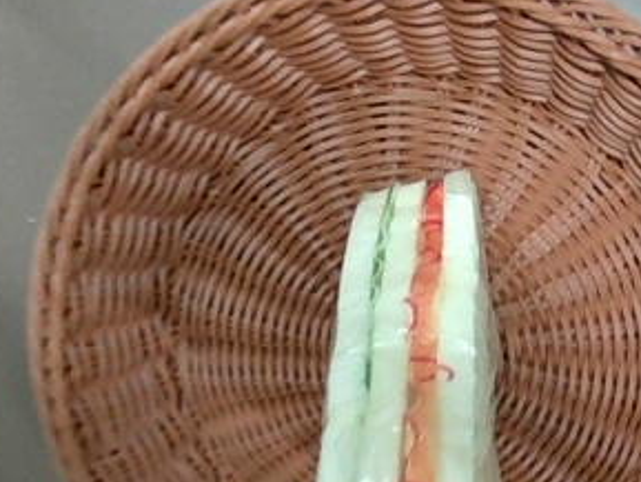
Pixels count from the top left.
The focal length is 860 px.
does the camera sit more than 200 mm from the sandwich at (407, 396)
[A] No [B] Yes
[B] Yes
what depth is the surface at (635, 296) at
[A] 582 mm [B] 328 mm
[B] 328 mm
Which one is deeper in the image, the surface at (409, 94) or the surface at (429, 383)?
[A] the surface at (409, 94) [B] the surface at (429, 383)
[A] the surface at (409, 94)
Based on this photo, what's the distance between the sandwich at (407, 396) and the surface at (409, 94)?
[A] 281 mm [B] 132 mm [C] 599 mm [D] 62 mm
[B] 132 mm
In this picture, how far from the camera is the surface at (597, 318)?
[A] 69 mm [B] 31 mm [C] 331 mm [D] 151 mm
[C] 331 mm
Estimate the camera's range to the surface at (475, 16).
[A] 305 mm [B] 172 mm [C] 97 mm
[A] 305 mm
Quick check: how far is the surface at (635, 296) from the surface at (597, 318)?
17 mm
